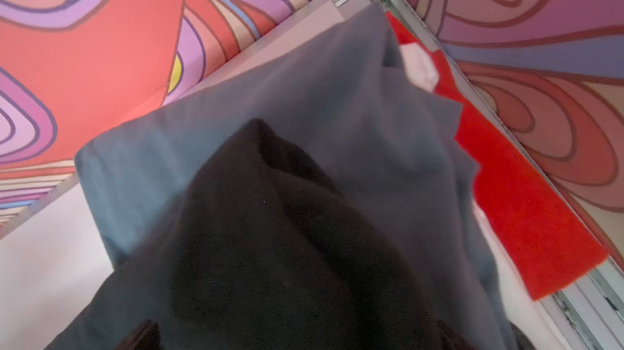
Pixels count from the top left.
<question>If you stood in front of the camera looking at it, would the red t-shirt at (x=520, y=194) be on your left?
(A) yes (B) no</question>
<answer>(A) yes</answer>
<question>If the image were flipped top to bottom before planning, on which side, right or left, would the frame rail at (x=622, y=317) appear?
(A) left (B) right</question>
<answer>(B) right</answer>
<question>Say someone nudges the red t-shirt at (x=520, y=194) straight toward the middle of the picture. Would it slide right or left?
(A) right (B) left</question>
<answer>(B) left</answer>
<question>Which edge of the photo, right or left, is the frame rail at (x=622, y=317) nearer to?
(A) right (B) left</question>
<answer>(A) right</answer>
